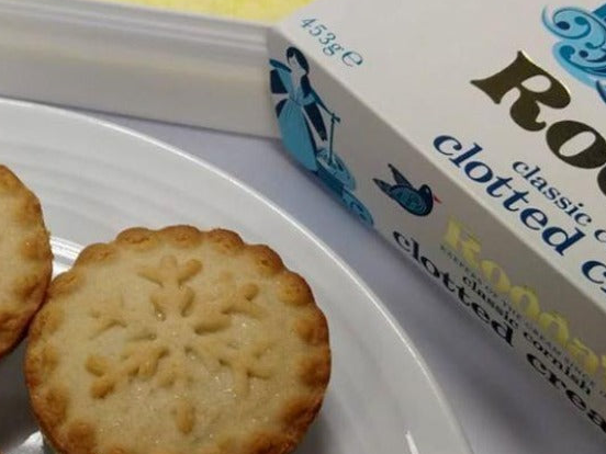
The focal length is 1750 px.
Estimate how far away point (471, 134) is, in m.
0.40
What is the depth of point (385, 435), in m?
0.40
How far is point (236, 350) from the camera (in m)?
0.39
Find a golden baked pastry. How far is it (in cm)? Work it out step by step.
Location: (177, 361)
Endpoints: (27, 378), (326, 343)
Size in the image = √((326 - 27)² + (378 - 343)²) = 301 px
Physical size ≈ 6.7 cm
Depth = focal length × physical size / size in the image = 1750 × 6.7 / 301 = 39.0 cm
